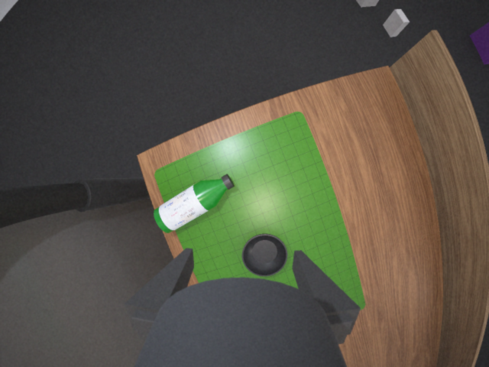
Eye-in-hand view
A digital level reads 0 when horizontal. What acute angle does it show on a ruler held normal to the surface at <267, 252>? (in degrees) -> 90
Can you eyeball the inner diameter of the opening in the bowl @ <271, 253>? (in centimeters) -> 9
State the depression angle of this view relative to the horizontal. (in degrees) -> 85
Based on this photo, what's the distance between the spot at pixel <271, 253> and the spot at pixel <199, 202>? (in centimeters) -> 20
